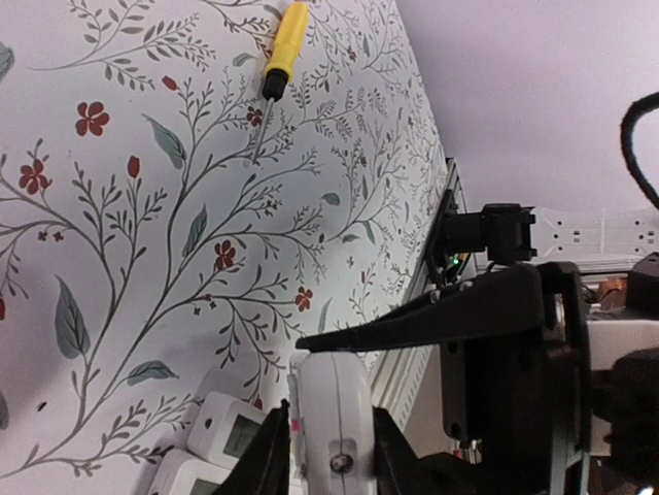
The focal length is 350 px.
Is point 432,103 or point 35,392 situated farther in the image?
point 432,103

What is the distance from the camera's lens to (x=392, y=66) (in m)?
0.42

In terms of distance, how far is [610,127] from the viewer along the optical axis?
0.48m

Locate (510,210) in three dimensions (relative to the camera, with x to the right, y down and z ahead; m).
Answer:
(0.256, -0.045, 0.445)

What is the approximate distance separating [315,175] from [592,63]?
56.2 centimetres

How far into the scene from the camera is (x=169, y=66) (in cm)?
15.2

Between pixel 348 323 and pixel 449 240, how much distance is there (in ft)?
0.94

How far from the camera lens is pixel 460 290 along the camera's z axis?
10.5 centimetres

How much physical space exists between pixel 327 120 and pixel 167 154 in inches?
6.16

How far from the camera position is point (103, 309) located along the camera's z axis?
4.80 inches

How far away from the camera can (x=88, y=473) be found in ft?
0.33

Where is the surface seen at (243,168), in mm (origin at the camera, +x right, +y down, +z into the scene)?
(-48, -43, 196)

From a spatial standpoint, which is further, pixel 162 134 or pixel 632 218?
pixel 632 218

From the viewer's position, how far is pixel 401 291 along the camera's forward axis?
0.38 m

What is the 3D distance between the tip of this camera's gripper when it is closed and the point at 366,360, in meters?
0.22

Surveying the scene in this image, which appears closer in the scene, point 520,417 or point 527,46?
point 520,417

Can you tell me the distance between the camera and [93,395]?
0.11 meters

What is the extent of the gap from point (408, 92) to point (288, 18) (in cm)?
29.3

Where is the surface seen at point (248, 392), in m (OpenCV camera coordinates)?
(-0.045, 0.085, 0.185)

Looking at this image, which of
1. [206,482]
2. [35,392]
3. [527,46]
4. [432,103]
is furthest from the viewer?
[432,103]

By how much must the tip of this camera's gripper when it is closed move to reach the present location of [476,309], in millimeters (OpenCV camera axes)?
(46, -31, 9)

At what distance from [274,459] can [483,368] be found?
0.10m

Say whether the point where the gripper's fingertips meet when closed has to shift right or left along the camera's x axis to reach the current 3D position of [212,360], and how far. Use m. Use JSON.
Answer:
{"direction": "left", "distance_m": 0.059}

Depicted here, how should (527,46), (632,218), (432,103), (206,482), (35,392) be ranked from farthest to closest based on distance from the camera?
(432,103)
(527,46)
(632,218)
(206,482)
(35,392)

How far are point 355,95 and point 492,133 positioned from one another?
41.0 centimetres

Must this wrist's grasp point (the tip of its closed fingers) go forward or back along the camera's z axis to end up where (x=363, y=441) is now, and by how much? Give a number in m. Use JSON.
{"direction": "back", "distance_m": 0.022}

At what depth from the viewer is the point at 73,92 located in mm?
111
